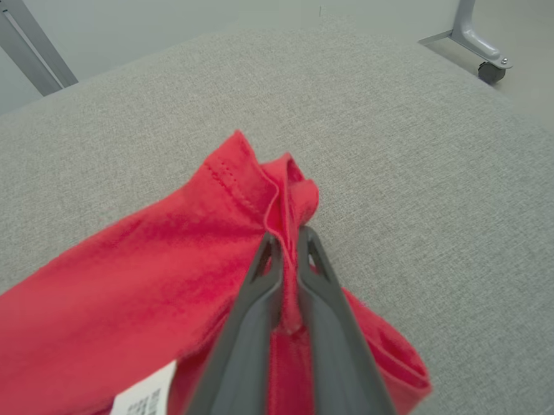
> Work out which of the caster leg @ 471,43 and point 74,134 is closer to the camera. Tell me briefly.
Looking at the caster leg @ 471,43 and point 74,134, the camera sits closer to point 74,134.
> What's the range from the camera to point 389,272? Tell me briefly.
The estimated depth of point 389,272 from the camera is 17.8 cm.
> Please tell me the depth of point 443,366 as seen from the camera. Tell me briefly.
The range from the camera to point 443,366 is 15.2 cm.
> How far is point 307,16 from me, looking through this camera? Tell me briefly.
The range from the camera to point 307,16 is 36.8 cm.
